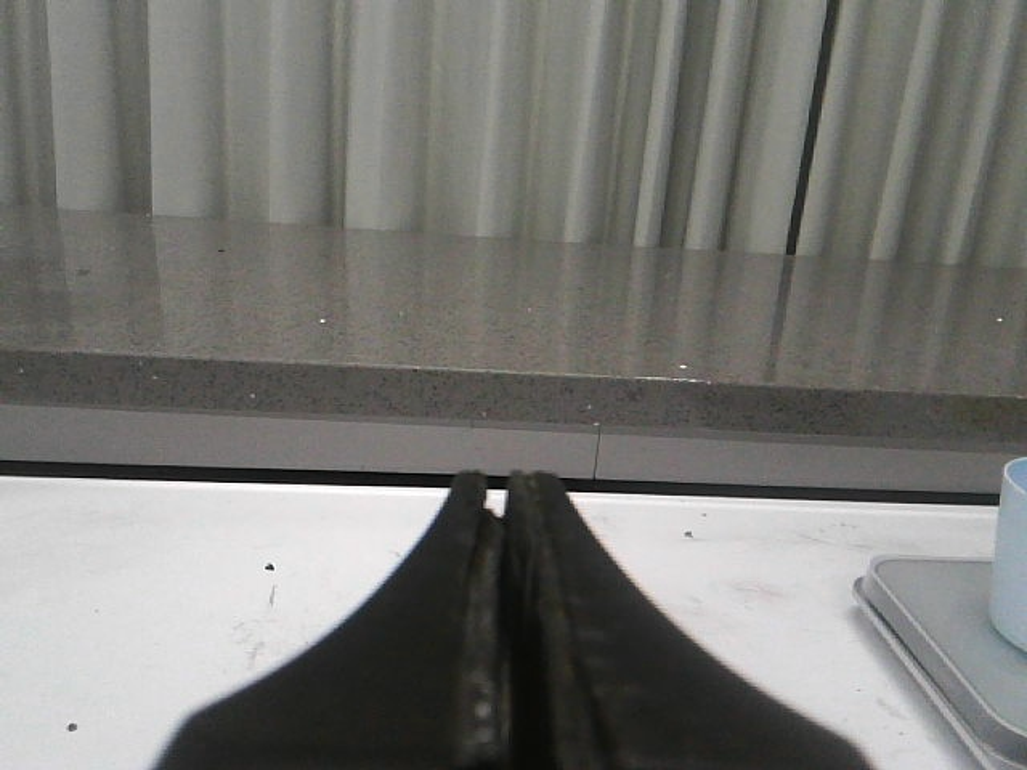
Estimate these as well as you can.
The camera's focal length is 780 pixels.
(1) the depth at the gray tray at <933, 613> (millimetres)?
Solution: 420mm, roughly.
